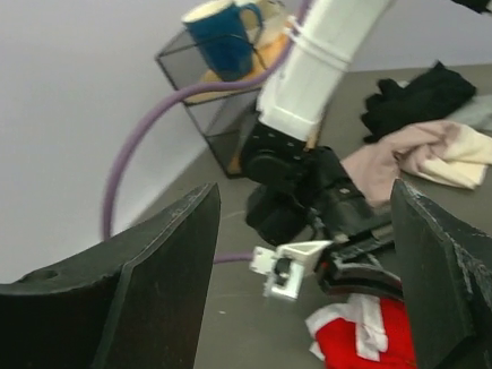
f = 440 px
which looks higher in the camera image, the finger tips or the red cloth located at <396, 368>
The finger tips.
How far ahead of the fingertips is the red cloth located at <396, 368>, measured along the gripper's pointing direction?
15 millimeters.
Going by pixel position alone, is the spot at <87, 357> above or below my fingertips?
Below.
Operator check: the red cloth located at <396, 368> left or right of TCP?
Right.
